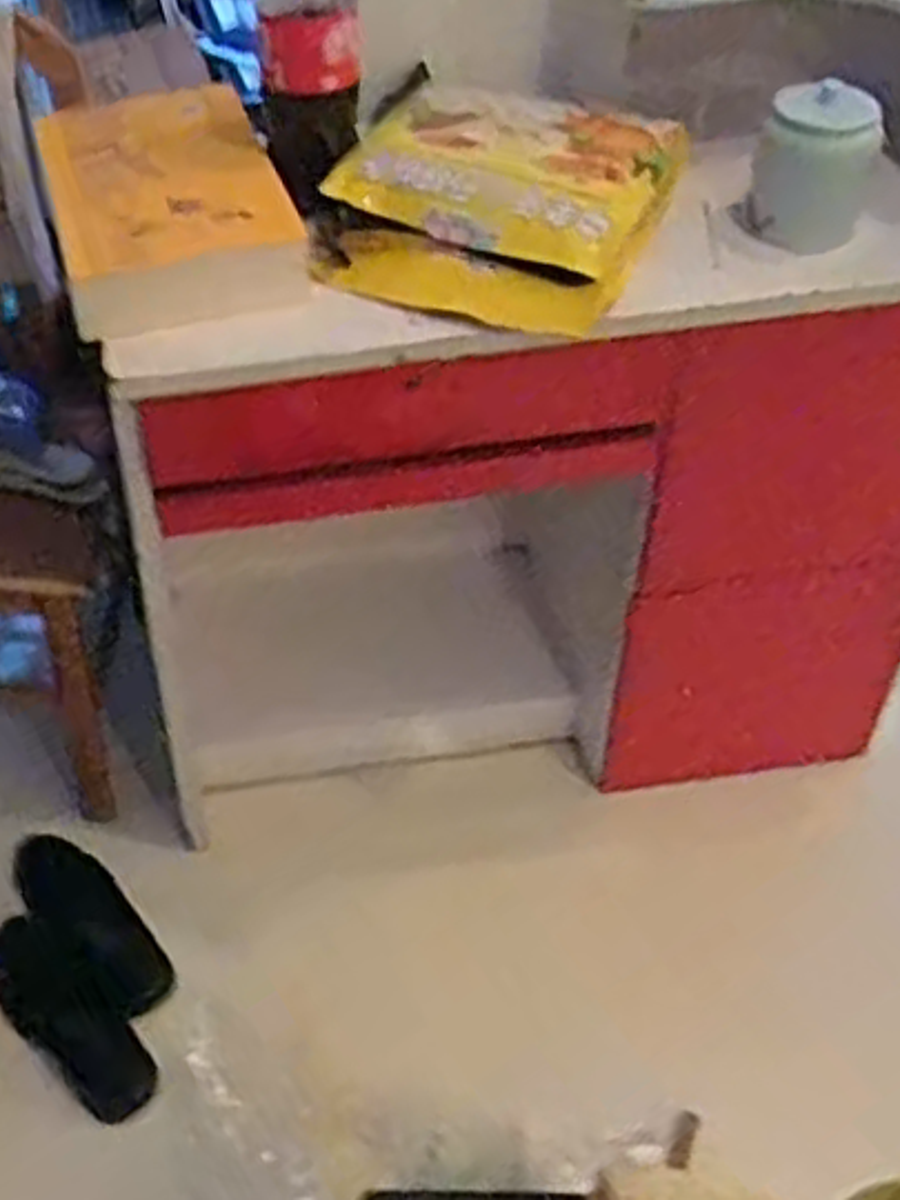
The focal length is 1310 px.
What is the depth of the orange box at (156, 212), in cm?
135.6
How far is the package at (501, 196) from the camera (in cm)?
132.4
